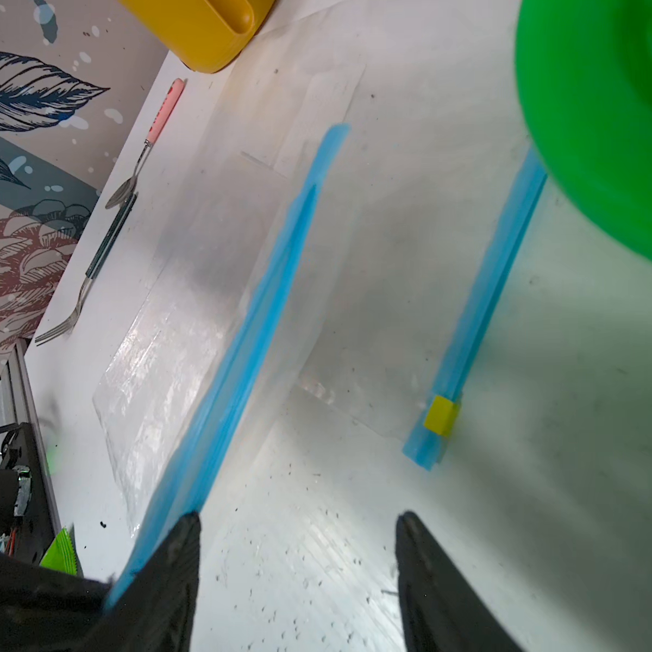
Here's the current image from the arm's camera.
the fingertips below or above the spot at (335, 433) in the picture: below
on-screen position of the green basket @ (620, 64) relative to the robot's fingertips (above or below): above
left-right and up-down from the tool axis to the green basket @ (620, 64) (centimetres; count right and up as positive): +6.1, +9.8
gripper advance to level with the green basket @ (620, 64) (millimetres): 21
